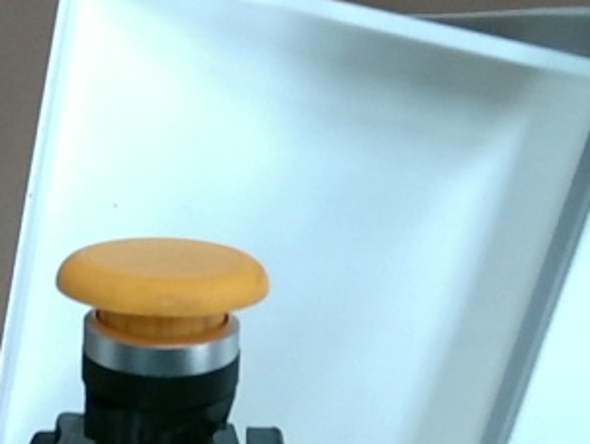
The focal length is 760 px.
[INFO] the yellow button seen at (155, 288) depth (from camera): 138 millimetres
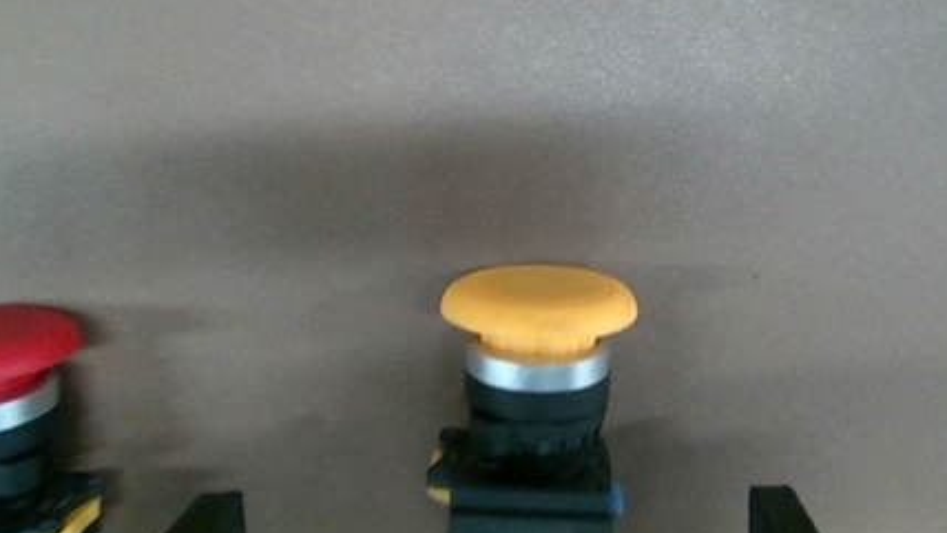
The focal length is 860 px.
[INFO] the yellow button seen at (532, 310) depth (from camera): 172 millimetres
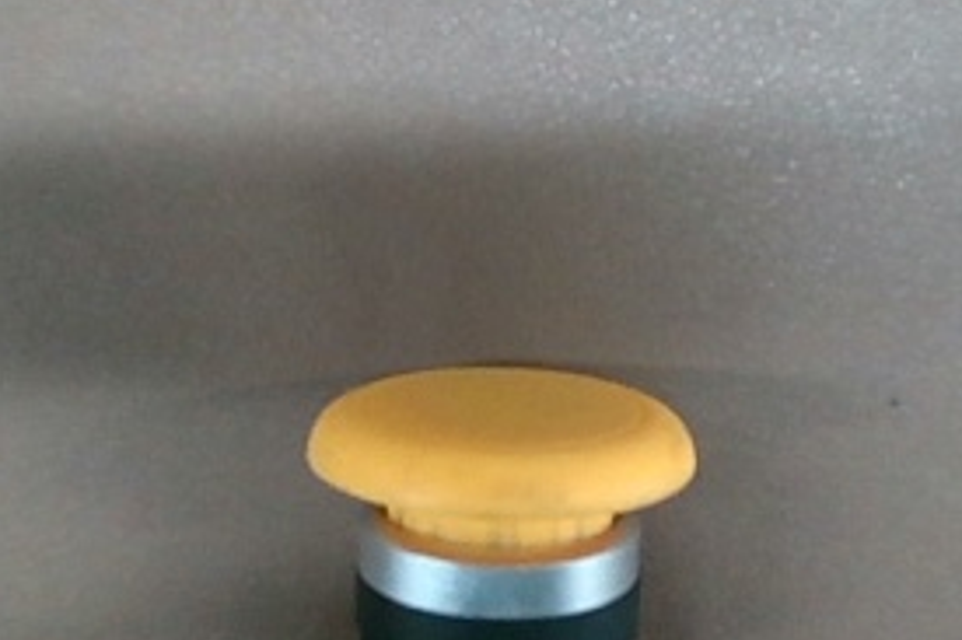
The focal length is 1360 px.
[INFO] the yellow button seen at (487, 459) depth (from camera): 138 millimetres
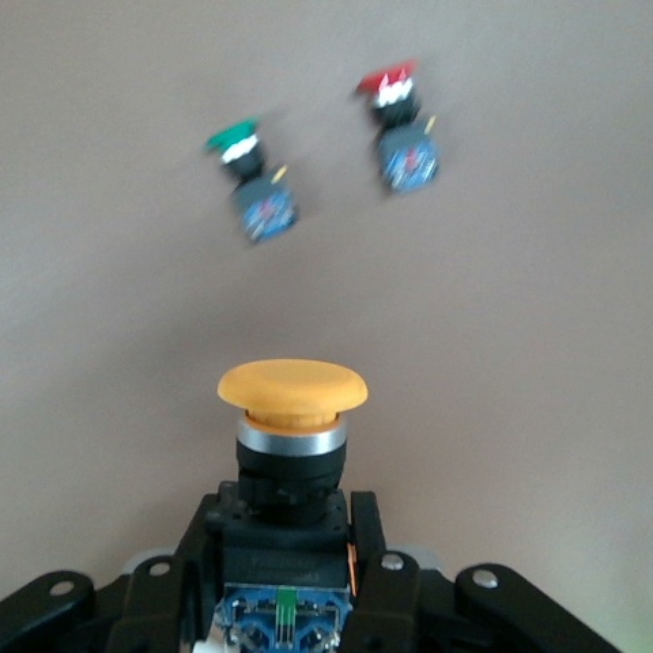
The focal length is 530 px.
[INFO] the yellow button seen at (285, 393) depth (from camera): 139 millimetres
